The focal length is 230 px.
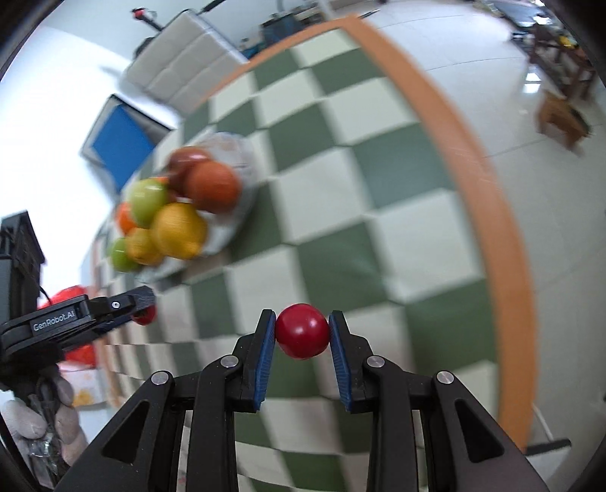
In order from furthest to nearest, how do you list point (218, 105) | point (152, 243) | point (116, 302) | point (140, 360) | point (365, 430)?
point (140, 360), point (218, 105), point (152, 243), point (365, 430), point (116, 302)

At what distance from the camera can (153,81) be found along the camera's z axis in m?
0.638

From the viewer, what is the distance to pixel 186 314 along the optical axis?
287 mm

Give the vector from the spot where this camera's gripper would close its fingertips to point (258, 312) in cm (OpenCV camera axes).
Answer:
(-4.5, 2.1, 10.6)

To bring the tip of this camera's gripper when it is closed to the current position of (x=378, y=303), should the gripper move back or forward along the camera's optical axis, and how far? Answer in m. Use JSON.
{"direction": "forward", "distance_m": 0.056}

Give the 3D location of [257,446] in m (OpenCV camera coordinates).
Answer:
(-0.057, 0.245, 0.224)

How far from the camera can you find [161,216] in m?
0.222

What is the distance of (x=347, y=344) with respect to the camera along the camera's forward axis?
0.087m

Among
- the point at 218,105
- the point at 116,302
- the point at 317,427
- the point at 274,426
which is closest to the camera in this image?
the point at 116,302

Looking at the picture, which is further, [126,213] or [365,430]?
[126,213]

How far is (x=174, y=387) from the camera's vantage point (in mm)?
62

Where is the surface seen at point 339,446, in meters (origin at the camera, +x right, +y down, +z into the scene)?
(0.040, 0.198, 0.183)

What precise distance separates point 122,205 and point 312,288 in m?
0.329

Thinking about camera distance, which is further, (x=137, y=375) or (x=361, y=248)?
(x=137, y=375)

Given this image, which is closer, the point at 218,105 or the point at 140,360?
the point at 218,105

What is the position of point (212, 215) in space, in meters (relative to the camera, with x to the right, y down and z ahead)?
(-0.107, -0.050, 0.265)

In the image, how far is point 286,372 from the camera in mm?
216

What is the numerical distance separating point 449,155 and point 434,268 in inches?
4.04

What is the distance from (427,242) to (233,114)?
0.996 feet

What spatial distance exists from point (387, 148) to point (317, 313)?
0.166m

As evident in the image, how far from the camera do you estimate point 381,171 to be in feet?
0.632

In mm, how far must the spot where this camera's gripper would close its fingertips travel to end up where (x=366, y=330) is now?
84

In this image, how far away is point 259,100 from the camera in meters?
0.267

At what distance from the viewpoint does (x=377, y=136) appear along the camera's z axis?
0.196 meters

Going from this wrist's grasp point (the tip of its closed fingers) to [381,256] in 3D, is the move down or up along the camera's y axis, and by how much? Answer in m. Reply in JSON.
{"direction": "up", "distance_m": 0.037}

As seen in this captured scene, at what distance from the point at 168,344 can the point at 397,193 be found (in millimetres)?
371
